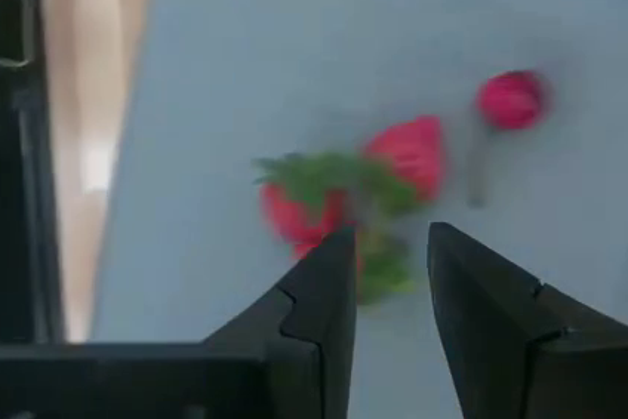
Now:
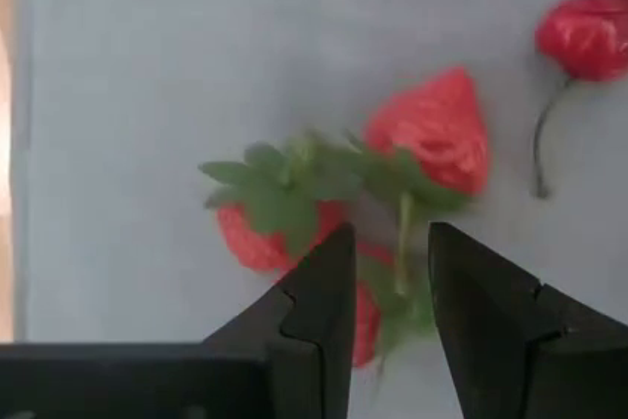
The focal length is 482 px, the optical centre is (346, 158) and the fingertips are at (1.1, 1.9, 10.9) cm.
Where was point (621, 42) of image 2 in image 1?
[525, 108]
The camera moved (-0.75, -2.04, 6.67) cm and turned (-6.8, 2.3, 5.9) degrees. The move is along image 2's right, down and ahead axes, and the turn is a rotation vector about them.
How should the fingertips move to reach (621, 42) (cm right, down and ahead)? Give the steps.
Same point in image 1: (525, 108)
Lens distortion: small
Without the rotation = (525, 108) rotated by (6.8, -2.3, -5.9) degrees = (498, 33)
Disparity in x = 498 − 621 = -123 px
Pixels from centre = 498 − 346 = 152 px
Depth = (focal length × move right − pixels from centre × move ahead) / disparity = (482 × (-0.75) − 152 × 6.67) / (-123) = (-361.5 − 1013.84) / (-123) = -1375.34 / (-123) = 11.2 cm
Right of the camera = (x − centre x) × depth / focal length = (621 − 346) × 11.2 / 482 = 6.4 cm
Down from the camera = (y − centre y) × depth / focal length = (42 − 158) × 11.2 / 482 = -2.7 cm
Offset = (right, down, depth) − fingertips = (6.4, -2.7, 11.2) − (1.1, 1.9, 10.9) = (5.3, -4.6, 0.3) cm
Would closing now pinch that exact spot? no
